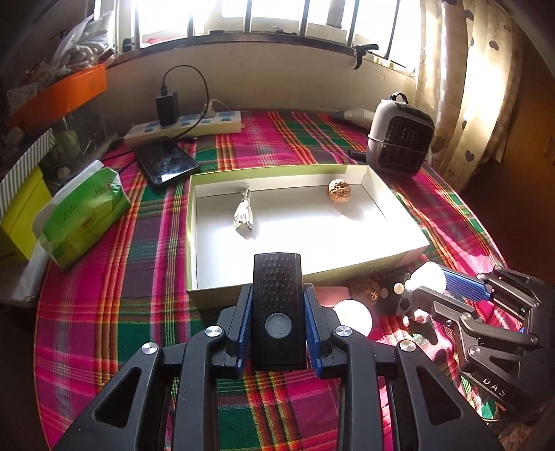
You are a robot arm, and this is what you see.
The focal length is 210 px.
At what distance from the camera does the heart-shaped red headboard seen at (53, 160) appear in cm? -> I don't see a heart-shaped red headboard.
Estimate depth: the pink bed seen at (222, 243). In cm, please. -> There isn't a pink bed in this view.
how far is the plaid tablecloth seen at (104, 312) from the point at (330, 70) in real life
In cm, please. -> 67.4 centimetres
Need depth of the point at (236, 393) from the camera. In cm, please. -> 12.8 centimetres
